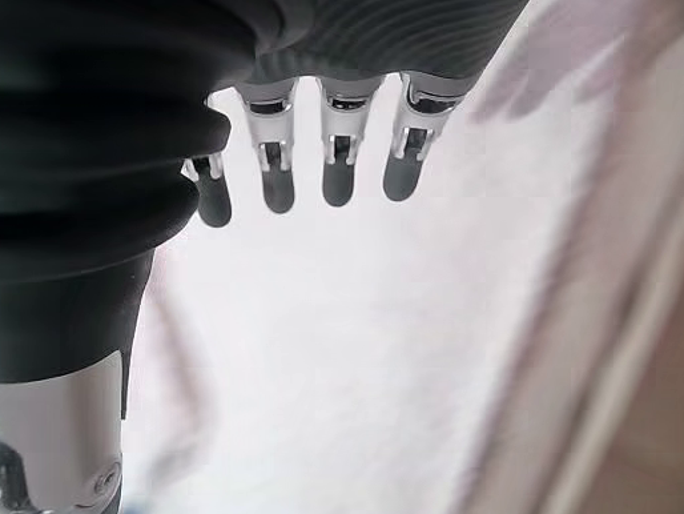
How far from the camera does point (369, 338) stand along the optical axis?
0.28 meters

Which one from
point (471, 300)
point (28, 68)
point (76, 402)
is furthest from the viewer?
point (471, 300)

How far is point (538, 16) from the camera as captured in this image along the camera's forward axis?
27.3 centimetres

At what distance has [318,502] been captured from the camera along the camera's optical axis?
27.4 centimetres

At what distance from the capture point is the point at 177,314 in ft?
1.16

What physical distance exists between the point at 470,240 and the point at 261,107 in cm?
17.7

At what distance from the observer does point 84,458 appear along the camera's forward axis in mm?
67

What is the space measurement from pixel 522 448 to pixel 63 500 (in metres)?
0.32

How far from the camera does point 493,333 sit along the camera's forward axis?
265mm

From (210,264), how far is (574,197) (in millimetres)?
264

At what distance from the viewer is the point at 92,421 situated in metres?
0.07

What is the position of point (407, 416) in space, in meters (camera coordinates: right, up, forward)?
(0.042, -0.102, 0.269)

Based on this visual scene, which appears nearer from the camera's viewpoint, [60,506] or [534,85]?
[60,506]

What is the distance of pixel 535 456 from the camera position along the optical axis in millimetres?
328

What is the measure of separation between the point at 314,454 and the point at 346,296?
11.0 cm

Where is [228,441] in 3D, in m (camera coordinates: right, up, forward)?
(-0.085, -0.140, 0.304)

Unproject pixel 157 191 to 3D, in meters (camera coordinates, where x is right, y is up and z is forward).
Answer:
(-0.028, 0.010, 0.062)

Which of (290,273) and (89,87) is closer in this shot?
(89,87)

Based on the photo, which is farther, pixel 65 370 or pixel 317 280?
pixel 317 280

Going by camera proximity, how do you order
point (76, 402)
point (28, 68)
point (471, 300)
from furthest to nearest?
point (471, 300) > point (76, 402) > point (28, 68)

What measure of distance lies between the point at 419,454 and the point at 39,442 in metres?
0.25

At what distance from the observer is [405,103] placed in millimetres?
130

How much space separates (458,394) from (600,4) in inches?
9.38
